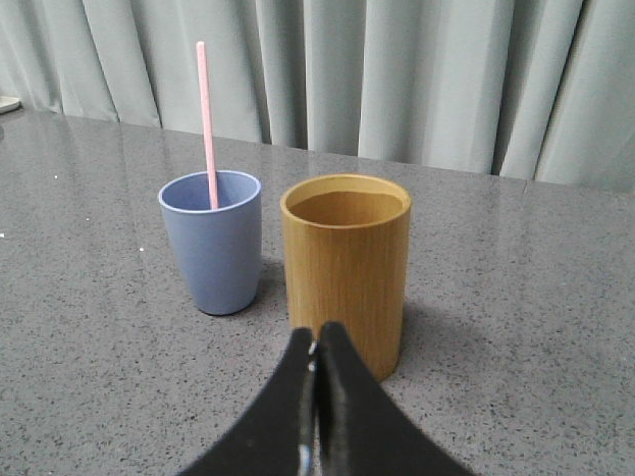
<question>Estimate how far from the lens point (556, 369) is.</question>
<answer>Close to 0.360 m.</answer>
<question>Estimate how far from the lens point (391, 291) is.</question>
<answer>Close to 0.314 m.</answer>
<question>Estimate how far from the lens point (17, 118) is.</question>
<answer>Close to 0.941 m.</answer>
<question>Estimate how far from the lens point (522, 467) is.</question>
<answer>Close to 0.294 m.</answer>
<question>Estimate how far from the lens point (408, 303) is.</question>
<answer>Close to 0.429 m.</answer>
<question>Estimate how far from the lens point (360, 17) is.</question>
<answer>Close to 0.685 m.</answer>
